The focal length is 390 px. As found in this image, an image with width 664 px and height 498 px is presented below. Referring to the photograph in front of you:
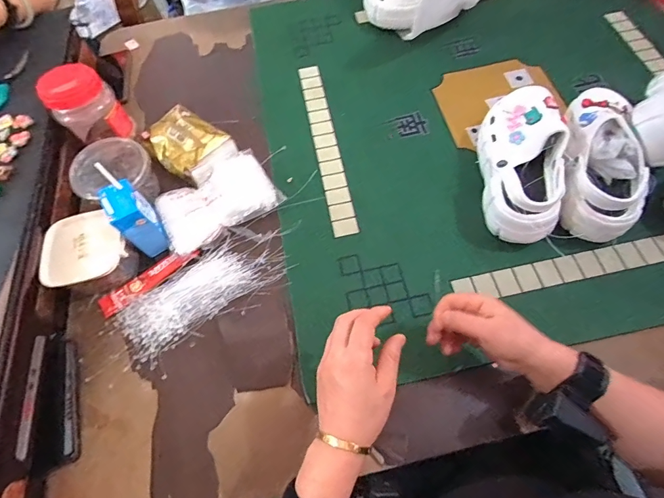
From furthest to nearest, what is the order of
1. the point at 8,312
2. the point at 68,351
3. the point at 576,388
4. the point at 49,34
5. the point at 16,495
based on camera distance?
the point at 49,34 > the point at 68,351 > the point at 8,312 > the point at 16,495 > the point at 576,388

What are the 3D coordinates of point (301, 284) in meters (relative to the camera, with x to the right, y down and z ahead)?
(-0.044, 0.053, 0.578)

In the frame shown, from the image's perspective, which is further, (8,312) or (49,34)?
(49,34)

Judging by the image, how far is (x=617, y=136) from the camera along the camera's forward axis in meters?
0.51

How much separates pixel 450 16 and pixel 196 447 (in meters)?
0.92

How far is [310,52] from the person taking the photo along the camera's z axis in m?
0.83

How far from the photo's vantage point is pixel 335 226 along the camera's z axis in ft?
2.04

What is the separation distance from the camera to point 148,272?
0.61 m

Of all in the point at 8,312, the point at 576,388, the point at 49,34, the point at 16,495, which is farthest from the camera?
the point at 49,34

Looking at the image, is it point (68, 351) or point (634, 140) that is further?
point (68, 351)

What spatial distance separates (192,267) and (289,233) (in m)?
0.15

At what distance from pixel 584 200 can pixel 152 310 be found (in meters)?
0.62

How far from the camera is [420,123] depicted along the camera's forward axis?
2.288 ft

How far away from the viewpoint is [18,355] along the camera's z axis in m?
0.50

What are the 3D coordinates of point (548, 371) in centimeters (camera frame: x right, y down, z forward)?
(22.9, 12.9, 39.8)

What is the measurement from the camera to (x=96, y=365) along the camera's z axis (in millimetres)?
554

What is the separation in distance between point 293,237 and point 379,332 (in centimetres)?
19.7

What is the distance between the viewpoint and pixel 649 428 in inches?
14.88

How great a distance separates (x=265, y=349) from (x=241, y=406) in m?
0.07

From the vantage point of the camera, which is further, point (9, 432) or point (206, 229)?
point (206, 229)

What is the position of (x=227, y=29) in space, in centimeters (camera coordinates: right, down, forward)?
(-22.5, -47.8, 86.0)

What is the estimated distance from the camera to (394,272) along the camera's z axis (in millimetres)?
571

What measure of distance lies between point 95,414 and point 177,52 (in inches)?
28.31
